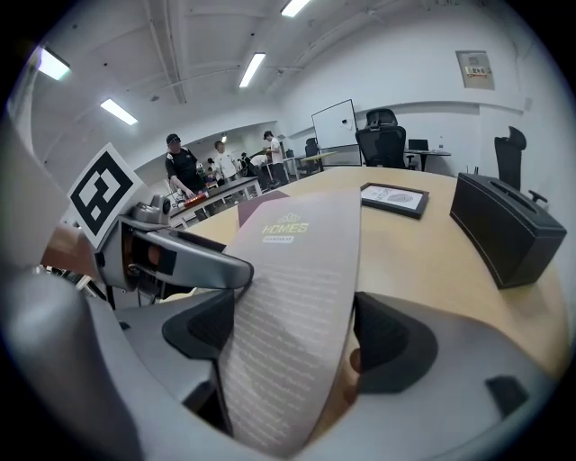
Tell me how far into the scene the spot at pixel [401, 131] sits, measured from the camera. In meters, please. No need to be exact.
Around 0.82 m
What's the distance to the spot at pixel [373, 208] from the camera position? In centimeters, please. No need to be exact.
Around 31 cm
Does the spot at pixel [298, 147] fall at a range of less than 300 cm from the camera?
No
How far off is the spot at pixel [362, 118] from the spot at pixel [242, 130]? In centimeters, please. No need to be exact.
Around 405 cm
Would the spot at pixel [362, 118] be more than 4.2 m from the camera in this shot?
No
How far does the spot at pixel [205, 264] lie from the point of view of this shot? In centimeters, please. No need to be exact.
Around 9 cm
